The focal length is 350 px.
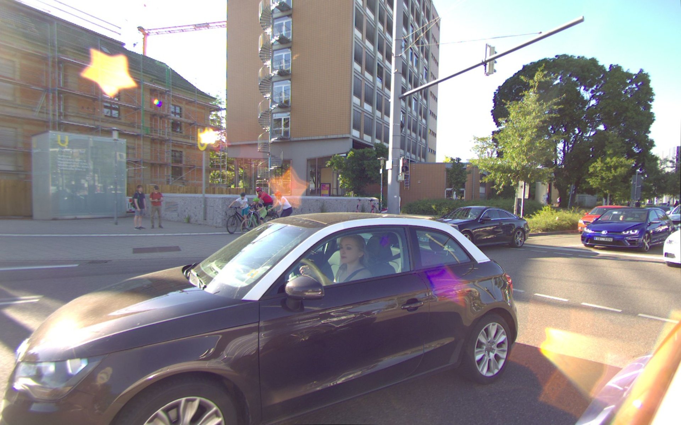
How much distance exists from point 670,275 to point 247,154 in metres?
42.1

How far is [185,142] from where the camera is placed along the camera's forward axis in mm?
32838

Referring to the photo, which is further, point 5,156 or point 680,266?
point 5,156

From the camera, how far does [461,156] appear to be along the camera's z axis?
103ft

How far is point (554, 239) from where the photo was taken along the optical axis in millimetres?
14369

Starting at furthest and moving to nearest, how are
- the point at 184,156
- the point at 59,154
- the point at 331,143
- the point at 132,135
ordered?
1. the point at 331,143
2. the point at 184,156
3. the point at 132,135
4. the point at 59,154

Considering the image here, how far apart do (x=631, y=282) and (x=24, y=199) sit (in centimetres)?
2636

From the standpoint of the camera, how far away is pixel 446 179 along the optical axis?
37749mm

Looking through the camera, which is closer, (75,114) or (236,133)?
(75,114)

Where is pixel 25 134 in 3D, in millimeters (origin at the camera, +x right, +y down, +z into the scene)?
(-20156, -4638, 22836)

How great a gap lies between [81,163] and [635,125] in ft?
162

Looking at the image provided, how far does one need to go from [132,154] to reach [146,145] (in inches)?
57.4

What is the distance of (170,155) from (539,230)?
27.9 m

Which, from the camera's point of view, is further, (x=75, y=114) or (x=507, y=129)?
(x=75, y=114)

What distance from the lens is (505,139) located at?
17.7m

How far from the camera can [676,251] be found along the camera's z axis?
27.7 ft

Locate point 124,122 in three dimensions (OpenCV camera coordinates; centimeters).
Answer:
(-1658, -648, 2760)

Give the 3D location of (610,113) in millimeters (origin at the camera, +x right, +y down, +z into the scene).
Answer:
(30202, -10092, 38670)

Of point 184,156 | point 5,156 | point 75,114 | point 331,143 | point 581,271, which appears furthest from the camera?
point 331,143

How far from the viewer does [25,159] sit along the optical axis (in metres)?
23.0

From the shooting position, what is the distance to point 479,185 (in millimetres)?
40691

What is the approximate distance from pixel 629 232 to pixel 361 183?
25875 millimetres

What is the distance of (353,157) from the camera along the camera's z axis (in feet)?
116
